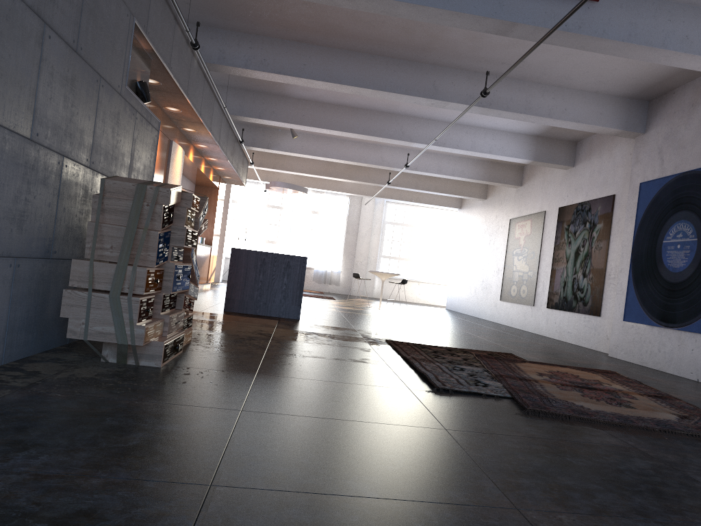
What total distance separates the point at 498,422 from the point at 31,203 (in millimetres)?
3123

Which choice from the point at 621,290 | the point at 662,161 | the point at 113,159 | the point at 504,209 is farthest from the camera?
the point at 504,209

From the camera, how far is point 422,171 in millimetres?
14755

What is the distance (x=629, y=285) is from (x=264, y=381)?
6.91 m

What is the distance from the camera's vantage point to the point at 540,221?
13.6 m

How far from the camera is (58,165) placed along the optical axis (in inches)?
157

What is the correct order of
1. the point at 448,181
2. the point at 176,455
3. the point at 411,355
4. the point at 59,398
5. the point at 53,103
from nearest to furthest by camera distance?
the point at 176,455, the point at 59,398, the point at 53,103, the point at 411,355, the point at 448,181

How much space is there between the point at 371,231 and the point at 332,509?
69.9 ft

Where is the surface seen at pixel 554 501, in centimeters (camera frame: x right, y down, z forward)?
(69, 87, 235)

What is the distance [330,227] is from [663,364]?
16.2 metres

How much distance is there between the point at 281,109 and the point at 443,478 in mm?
10040

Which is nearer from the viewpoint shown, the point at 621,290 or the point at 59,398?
the point at 59,398

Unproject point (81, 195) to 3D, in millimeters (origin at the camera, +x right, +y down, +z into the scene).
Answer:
(-2170, -593, 4456)

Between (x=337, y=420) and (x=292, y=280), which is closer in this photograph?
(x=337, y=420)

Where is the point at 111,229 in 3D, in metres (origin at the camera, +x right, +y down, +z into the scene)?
(-1.78, -0.31, 4.07)

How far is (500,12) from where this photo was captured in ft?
19.7

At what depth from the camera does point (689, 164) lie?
26.5 ft

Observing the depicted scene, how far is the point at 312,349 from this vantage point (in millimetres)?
5944

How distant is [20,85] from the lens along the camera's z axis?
132 inches

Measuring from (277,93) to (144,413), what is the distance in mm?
9402

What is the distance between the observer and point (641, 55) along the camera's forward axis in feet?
21.2

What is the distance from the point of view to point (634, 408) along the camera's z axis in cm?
462

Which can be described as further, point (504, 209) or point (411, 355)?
point (504, 209)
